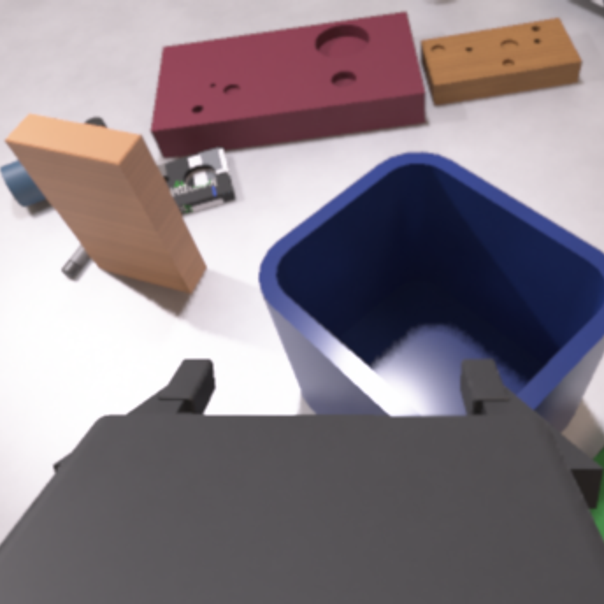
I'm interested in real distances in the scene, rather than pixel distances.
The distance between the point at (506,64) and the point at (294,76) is 16.8 cm.
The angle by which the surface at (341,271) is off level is 90°.
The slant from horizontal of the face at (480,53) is 1°.
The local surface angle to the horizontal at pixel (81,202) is 90°.
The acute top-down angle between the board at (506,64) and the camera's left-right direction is 4°.
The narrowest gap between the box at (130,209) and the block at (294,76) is 8.8 cm.
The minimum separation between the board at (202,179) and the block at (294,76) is 0.6 cm.
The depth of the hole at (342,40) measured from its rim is 1.1 cm.
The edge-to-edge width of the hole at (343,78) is 2.0 cm.
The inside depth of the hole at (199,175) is 0.8 cm.
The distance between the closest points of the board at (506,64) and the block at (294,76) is 0.7 cm.
